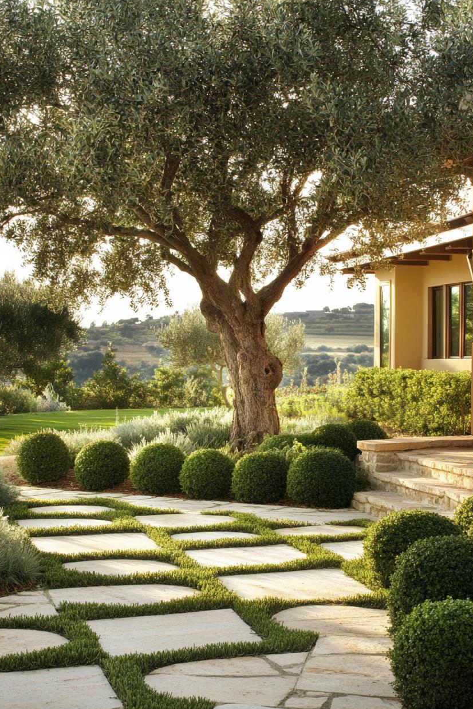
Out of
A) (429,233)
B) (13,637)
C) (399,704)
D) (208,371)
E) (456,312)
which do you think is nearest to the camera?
(399,704)

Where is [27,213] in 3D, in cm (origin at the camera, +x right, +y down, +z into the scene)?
(-260, -176, 889)

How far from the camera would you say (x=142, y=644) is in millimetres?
3682

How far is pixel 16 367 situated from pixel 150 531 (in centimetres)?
1583

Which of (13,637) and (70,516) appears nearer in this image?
(13,637)

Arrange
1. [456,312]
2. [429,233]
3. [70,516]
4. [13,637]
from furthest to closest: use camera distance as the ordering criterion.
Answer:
[456,312]
[429,233]
[70,516]
[13,637]

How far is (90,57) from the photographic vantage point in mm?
7652

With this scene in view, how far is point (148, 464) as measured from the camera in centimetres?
887

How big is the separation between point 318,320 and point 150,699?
125 feet

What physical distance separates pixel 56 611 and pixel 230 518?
3162mm

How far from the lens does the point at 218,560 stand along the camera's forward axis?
551 cm

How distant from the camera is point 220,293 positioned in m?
10.1

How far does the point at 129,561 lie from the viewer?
18.1 ft

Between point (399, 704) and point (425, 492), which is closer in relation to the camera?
point (399, 704)

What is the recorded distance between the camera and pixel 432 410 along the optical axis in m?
12.4

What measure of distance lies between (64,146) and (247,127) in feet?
6.62

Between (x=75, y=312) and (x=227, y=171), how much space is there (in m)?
12.8

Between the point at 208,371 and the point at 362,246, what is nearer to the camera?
the point at 362,246

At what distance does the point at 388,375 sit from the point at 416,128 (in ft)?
24.1

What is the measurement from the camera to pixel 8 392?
2472 cm

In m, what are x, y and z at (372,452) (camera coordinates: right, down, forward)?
(1.64, 1.19, 8.64)

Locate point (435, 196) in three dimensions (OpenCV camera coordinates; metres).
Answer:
(2.54, -2.02, 9.13)

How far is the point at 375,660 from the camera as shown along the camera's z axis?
3464 millimetres
